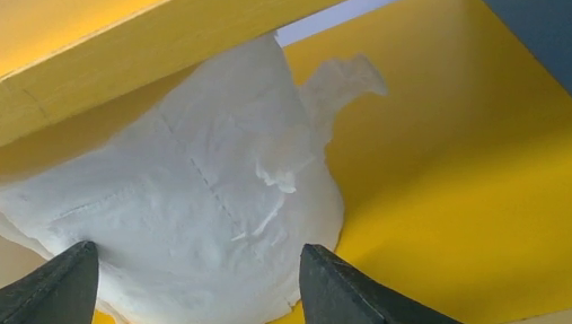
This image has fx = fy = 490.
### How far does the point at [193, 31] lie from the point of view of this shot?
7.7 centimeters.

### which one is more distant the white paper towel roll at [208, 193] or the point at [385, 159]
The point at [385, 159].

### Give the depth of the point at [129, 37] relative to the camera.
7.6 centimeters.

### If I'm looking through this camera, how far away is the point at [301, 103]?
15.9 centimeters.

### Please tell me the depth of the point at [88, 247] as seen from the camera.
13.0 centimeters.

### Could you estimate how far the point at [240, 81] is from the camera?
13.2 centimeters.

